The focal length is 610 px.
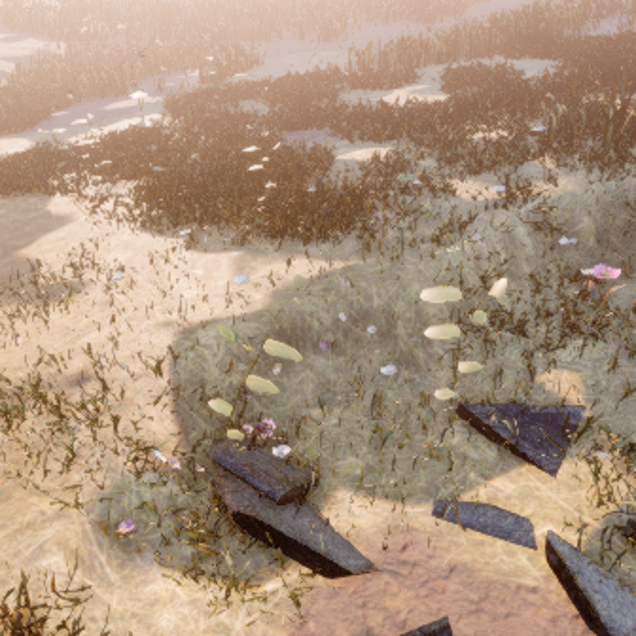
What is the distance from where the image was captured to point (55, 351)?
8.39m

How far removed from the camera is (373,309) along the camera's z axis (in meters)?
8.86

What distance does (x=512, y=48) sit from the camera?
89.6ft

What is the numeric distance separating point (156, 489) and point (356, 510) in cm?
225

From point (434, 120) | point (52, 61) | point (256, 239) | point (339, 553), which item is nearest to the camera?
point (339, 553)

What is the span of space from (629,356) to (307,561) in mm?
5583

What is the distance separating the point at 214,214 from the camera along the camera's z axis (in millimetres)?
12143

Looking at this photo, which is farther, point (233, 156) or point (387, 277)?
point (233, 156)

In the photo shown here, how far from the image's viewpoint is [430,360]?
8801 millimetres

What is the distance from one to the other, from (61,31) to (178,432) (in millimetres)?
36608

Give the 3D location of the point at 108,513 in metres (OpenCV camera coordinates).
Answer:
(-2.20, 2.06, 5.99)

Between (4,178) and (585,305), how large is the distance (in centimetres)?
1390

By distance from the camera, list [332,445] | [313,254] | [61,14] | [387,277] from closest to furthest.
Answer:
[332,445] < [387,277] < [313,254] < [61,14]

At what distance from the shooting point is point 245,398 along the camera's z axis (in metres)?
7.92

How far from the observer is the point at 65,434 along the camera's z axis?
7.00 m

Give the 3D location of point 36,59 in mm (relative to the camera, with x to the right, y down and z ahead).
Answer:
(-15150, -13670, 32864)

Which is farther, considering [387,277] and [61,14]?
[61,14]

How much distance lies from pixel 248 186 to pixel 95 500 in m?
8.45

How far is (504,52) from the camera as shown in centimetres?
2676

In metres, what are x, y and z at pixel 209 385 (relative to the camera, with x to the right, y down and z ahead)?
(-1.44, 0.90, 7.78)

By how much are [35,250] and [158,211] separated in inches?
107

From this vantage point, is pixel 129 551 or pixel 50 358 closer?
pixel 129 551

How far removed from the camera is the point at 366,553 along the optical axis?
19.6 ft
